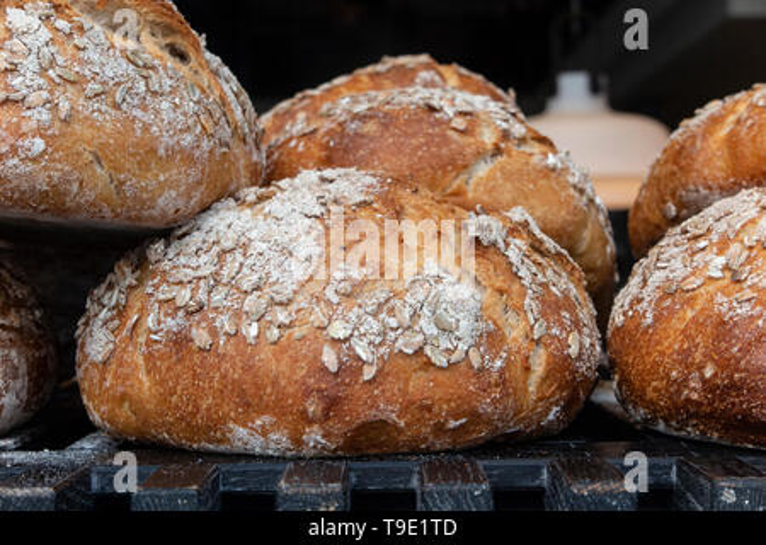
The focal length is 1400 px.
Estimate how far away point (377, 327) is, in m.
0.635
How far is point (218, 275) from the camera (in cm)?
66.3
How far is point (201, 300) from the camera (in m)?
0.657
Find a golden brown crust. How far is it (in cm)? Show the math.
Position in the image: (334, 329)
Endpoints: (79, 334), (594, 329)
Apparent size = sqrt((594 - 79)^2 + (334 - 329)^2) = 515 px
Real size: about 24.0 cm
Depth = focal length * real size / apparent size = 1400 * 24.0 / 515 = 65.2 cm
